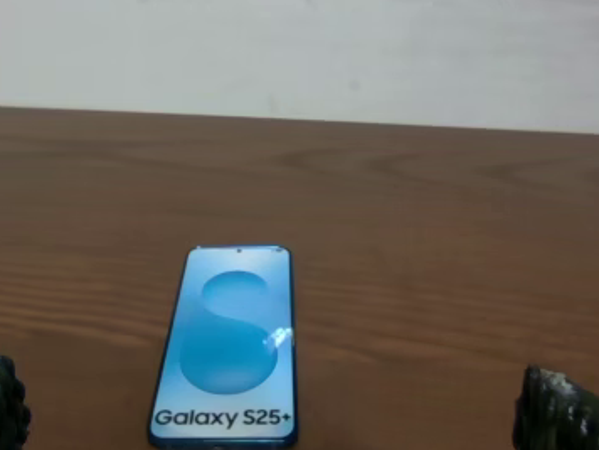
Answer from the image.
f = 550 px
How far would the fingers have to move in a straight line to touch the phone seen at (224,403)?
about 19.9 centimeters

